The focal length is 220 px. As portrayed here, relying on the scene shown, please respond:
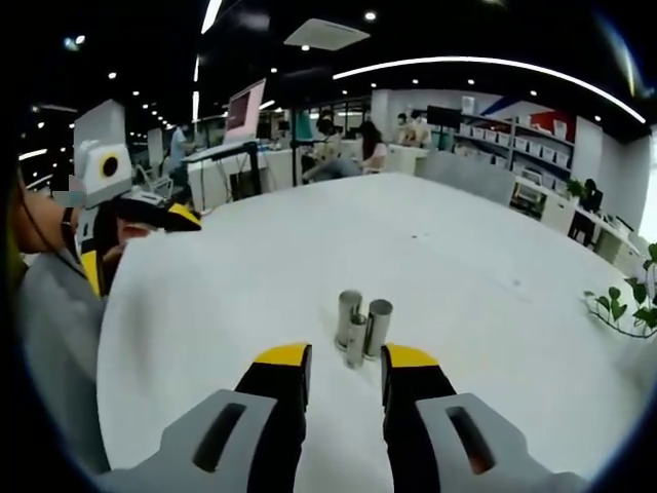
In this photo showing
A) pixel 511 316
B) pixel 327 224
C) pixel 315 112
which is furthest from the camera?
pixel 315 112

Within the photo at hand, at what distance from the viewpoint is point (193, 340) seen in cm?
19.2

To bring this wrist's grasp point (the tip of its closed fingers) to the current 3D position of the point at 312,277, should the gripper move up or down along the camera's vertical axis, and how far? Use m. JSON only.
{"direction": "up", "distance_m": 0.024}

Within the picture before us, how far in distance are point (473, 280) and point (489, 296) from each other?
0.128ft

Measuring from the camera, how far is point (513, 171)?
124.41 inches

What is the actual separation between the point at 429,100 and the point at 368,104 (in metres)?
1.795

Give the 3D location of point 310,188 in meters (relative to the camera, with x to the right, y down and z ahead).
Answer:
(-0.094, -0.213, 0.718)

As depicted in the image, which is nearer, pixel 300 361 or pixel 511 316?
pixel 300 361

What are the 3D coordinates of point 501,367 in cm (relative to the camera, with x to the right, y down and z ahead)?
(17.5, 12.5, 16.0)

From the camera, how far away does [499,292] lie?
0.869 ft

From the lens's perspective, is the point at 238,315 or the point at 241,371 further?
the point at 238,315

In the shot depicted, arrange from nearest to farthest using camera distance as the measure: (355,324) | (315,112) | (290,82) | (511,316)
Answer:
(355,324), (511,316), (290,82), (315,112)

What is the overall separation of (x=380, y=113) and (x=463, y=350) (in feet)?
20.738

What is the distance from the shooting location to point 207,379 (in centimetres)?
15.5

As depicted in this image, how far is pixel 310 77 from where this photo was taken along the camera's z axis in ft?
4.709

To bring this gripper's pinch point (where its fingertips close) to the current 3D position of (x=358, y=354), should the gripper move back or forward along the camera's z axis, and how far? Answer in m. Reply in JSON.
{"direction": "forward", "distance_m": 0.056}

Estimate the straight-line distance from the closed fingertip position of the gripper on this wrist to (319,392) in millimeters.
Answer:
72

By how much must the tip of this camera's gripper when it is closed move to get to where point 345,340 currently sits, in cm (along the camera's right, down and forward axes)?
(0.3, 2.3, 6.9)

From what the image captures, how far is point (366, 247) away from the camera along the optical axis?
0.379 meters

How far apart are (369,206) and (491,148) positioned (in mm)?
4897

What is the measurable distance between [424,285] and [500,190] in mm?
759

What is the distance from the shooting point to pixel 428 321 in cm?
22.9

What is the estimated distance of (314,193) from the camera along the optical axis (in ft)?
2.178

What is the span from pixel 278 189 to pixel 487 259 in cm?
207.4

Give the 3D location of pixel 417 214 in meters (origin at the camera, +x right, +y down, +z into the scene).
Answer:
(0.204, -0.095, 0.532)

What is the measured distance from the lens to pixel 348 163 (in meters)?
1.996

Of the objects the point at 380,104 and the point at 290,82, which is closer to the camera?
the point at 290,82
